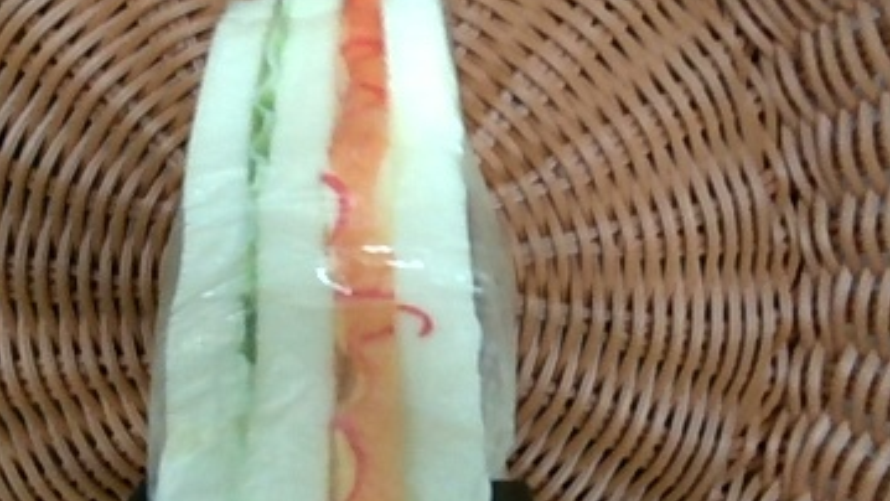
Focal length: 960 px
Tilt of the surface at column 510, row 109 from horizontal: 4°
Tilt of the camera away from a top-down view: 10°
